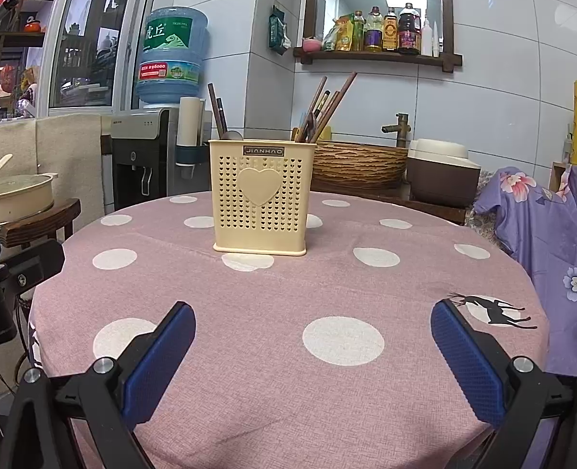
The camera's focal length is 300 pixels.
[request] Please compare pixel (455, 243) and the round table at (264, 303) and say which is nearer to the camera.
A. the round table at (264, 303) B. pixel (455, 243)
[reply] A
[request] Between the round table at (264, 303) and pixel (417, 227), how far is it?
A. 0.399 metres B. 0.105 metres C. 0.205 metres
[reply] A
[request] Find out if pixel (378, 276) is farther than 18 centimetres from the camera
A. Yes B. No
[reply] A
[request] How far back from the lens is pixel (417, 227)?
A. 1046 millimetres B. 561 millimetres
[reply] B
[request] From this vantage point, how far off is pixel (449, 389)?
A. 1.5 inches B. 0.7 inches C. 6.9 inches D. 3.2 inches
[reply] C
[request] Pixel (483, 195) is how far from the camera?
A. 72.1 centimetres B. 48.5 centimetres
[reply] A
